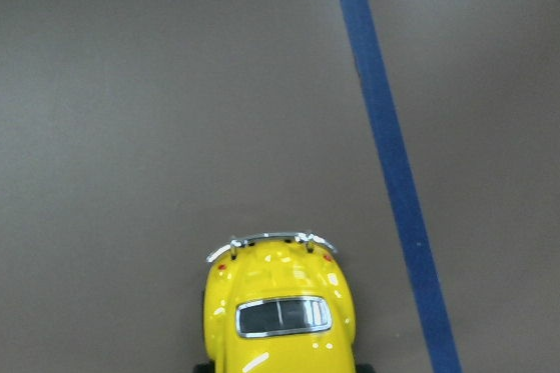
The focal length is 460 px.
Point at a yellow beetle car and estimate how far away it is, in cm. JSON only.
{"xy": [278, 303], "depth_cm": 13.4}
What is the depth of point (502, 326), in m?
0.17
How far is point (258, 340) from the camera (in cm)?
12.9
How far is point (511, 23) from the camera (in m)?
0.17
